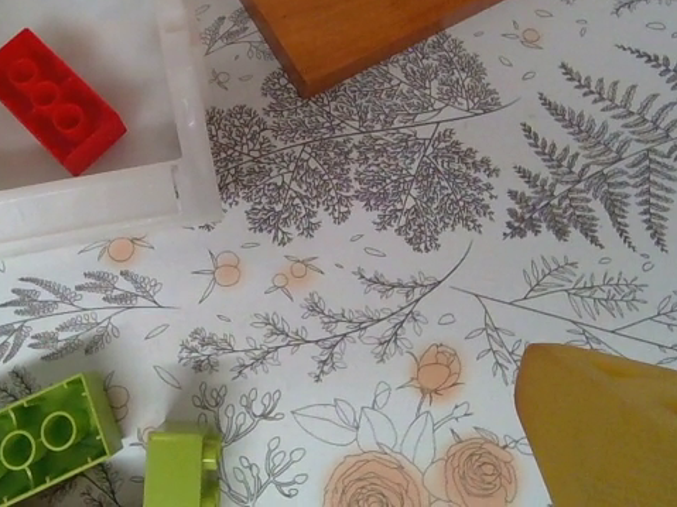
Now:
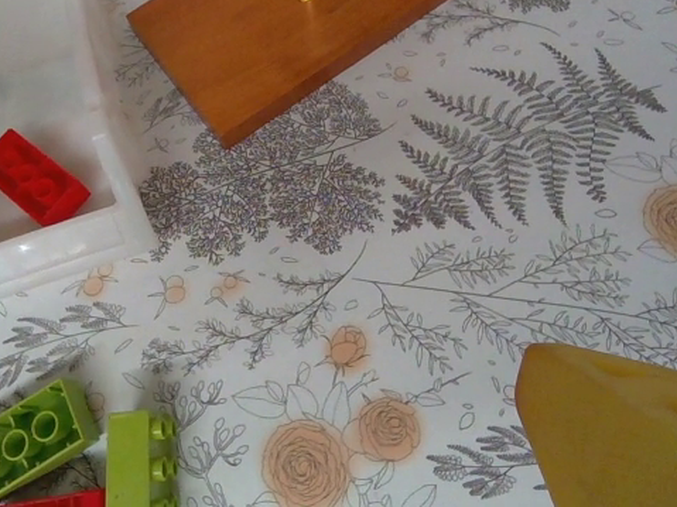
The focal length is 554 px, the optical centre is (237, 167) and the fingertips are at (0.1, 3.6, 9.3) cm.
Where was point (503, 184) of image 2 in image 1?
[643, 197]
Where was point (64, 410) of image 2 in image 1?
[84, 413]
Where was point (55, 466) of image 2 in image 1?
[68, 479]
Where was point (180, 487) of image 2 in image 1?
out of view
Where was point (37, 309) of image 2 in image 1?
[46, 270]
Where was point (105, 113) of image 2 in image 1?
[188, 38]
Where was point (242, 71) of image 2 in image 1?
[340, 1]
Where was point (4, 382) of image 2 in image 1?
out of view
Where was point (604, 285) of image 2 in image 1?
out of view
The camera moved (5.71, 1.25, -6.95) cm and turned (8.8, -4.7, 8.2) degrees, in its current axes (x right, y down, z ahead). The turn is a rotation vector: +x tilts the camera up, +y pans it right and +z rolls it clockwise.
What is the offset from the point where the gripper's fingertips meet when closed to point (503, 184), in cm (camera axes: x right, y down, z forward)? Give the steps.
Same point in image 1: (643, 197)
Lens distortion: small
With the camera's turn undone = (643, 197) rotated by (-8.8, 4.7, -8.2) degrees = (730, 221)
Shift in x = 730 - 503 = 227 px
Pixels from centre = 730 - 237 = 493 px
Depth = (focal length * move right - pixels from centre * move ahead) / shift = (554 * 5.71 - 493 * (-6.95)) / 227 = (3163.34 - (-3426.35)) / 227 = 6589.69 / 227 = 29.0 cm
Right of the camera ~ 14.1 cm
Down from the camera ~ 0.9 cm
Offset = (right, down, depth) - fingertips = (14.1, 0.9, 29.0) - (0.1, 3.6, 9.3) = (14.0, -2.7, 19.7) cm
Would the fingertips close on that exact spot? no
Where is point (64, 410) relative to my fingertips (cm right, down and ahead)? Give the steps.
Same point in image 1: (84, 413)
Lens distortion: small
With the camera's turn undone = (84, 413) rotated by (-8.8, 4.7, -8.2) degrees = (166, 536)
Shift in y = 536 - 410 = 126 px
Pixels from centre = 536 - 167 = 369 px
Depth = (focal length * move down - pixels from centre * move ahead) / shift = (554 * 1.25 - 369 * (-6.95)) / 126 = (692.5 - (-2564.55)) / 126 = 3257.05 / 126 = 25.8 cm
Right of the camera = (x - centre x) * depth / focal length = (64 - 237) * 25.8 / 554 = -8.1 cm
Down from the camera = (y - centre y) * depth / focal length = (410 - 167) * 25.8 / 554 = 11.3 cm
Offset = (right, down, depth) - fingertips = (-8.1, 11.3, 25.8) - (0.1, 3.6, 9.3) = (-8.2, 7.7, 16.5) cm
Would the fingertips close on that exact spot? no
